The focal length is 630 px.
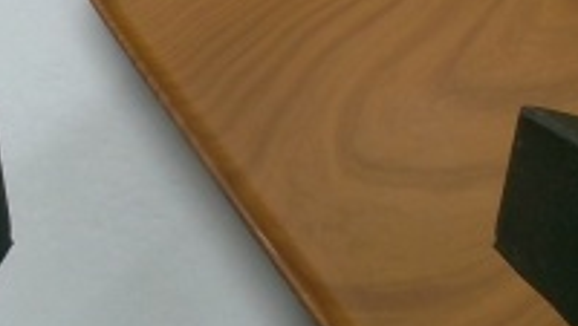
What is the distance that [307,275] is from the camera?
0.18 meters

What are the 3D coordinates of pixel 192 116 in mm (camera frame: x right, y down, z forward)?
(-31, -15, 198)

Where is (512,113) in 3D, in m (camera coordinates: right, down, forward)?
(0.065, -0.015, 0.195)

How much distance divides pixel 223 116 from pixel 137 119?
0.03 metres

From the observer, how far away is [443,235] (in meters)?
0.18

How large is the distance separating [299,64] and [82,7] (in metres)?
0.09

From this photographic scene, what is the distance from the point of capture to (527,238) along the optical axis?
104mm

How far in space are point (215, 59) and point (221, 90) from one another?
0.01 metres

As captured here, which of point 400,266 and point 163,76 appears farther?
point 163,76

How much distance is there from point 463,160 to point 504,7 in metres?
0.06

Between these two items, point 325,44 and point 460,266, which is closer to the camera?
point 460,266

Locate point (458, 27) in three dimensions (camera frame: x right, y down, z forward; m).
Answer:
(0.053, -0.044, 0.208)

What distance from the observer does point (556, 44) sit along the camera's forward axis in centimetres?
20.4

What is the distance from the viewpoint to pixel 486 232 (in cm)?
18.0

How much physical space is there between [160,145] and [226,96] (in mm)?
26

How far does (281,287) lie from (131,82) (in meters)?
0.09

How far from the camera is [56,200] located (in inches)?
7.50

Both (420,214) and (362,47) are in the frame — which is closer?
(420,214)

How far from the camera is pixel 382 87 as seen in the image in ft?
0.66

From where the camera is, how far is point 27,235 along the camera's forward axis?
186 millimetres

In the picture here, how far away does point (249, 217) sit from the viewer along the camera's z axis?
6.80 inches
